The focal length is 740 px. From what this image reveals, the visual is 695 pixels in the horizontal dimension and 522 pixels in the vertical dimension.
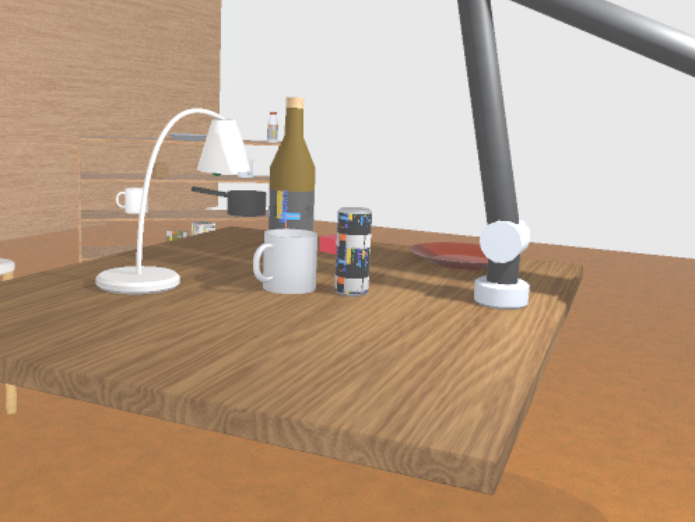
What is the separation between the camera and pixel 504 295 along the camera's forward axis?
1102 millimetres

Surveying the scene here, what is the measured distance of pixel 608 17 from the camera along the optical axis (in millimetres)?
997

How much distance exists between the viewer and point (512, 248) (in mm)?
1091

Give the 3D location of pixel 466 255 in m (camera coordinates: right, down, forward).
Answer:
(0.242, -0.012, 1.507)

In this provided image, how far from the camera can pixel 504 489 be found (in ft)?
6.269

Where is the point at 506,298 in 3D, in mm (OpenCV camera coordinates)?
(237, 56, 1103)

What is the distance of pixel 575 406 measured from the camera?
8.137 ft

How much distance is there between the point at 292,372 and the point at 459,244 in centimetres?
81.2

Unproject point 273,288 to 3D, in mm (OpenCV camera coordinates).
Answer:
(-115, 43, 1146)

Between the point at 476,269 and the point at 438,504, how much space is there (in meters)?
0.722

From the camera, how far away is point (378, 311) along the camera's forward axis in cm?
106.6

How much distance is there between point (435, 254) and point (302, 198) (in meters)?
0.395

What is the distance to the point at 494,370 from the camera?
0.841 meters

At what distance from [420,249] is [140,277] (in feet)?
1.923

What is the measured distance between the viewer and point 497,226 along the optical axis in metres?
1.095

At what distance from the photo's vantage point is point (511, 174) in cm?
110.1

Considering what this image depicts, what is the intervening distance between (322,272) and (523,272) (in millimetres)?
383
